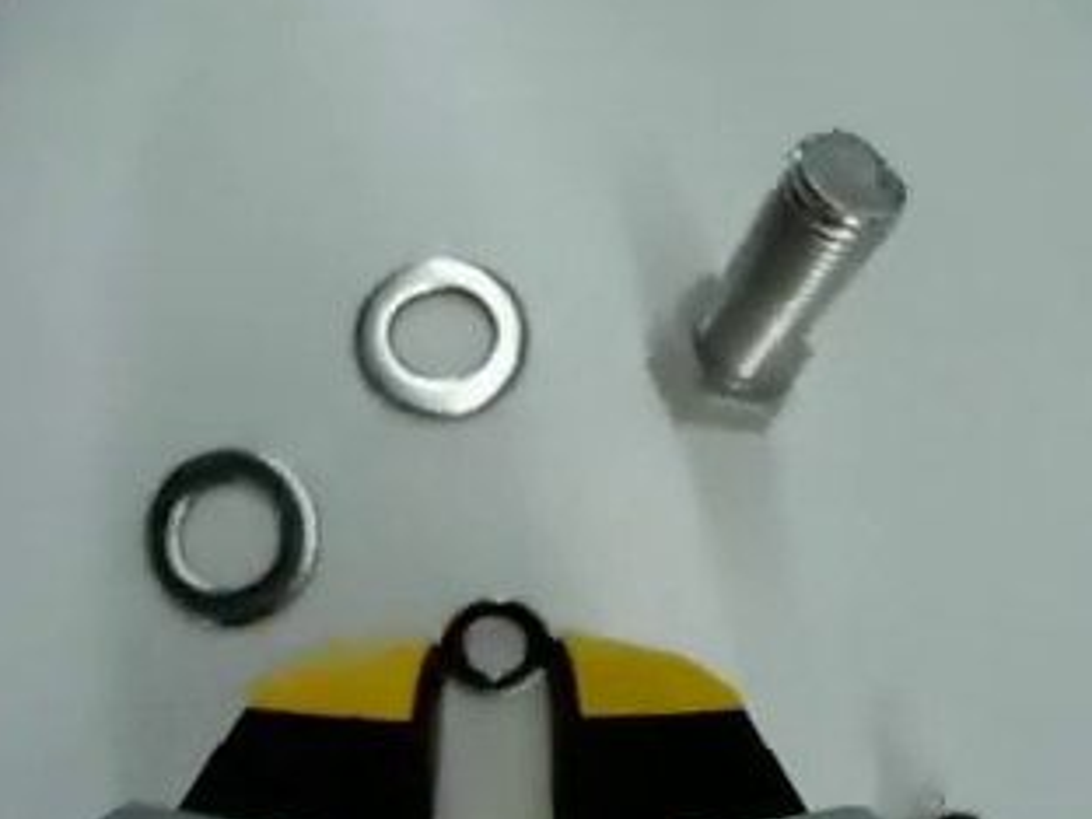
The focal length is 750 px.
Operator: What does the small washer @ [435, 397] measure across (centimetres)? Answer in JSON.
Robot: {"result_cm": 3.6}
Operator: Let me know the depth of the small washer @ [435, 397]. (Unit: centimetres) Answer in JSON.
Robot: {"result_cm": 14.9}
